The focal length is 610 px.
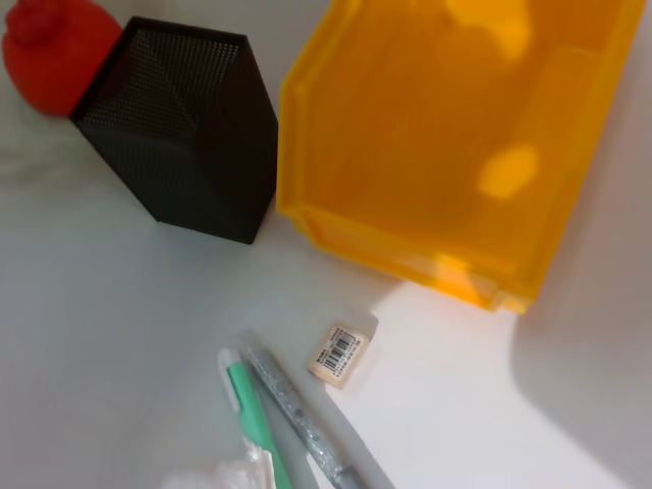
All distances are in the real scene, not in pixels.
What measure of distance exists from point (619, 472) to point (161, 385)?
0.807ft

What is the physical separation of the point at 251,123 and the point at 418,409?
0.182 m

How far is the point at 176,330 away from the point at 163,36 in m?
0.169

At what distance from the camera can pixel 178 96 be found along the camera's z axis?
0.350 metres

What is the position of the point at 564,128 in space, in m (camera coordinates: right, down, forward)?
(0.147, -0.074, 0.395)

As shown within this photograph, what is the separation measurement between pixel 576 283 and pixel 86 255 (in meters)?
0.304

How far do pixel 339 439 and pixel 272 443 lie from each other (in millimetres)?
36

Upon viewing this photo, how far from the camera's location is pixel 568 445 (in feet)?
1.020

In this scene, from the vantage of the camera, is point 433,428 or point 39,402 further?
point 39,402

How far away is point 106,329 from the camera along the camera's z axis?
0.379m

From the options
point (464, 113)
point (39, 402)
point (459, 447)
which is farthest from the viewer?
point (464, 113)

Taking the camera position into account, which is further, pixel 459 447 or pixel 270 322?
pixel 270 322

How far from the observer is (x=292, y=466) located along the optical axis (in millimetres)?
326

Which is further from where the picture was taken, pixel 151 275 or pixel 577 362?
pixel 151 275

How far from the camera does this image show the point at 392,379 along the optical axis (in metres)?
0.339

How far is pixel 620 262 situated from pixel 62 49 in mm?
384

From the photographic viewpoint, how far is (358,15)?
316 millimetres

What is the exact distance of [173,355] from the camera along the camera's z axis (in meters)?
0.365

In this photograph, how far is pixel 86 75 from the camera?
432mm

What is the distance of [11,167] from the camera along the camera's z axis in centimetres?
45.0

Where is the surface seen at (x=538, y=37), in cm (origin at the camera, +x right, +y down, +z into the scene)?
(14.0, -14.2, 42.3)

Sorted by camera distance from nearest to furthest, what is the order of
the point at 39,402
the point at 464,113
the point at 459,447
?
the point at 459,447 < the point at 39,402 < the point at 464,113

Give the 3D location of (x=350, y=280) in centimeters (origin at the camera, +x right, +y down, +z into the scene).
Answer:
(1.1, 2.1, 37.0)
